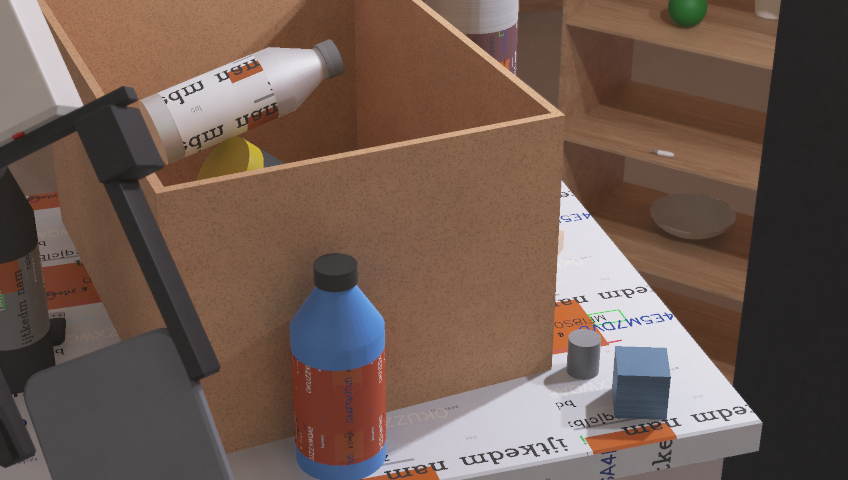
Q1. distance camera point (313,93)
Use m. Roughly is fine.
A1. 1.4 m

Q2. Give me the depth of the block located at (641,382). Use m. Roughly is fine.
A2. 1.1 m

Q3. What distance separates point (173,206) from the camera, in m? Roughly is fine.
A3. 1.0 m

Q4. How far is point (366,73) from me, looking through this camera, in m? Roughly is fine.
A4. 1.4 m

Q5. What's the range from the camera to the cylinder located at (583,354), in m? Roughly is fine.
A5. 1.2 m

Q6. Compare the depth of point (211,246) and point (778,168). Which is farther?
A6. point (778,168)

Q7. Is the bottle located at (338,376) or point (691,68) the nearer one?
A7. the bottle located at (338,376)

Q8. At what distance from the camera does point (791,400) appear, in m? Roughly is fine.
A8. 1.7 m

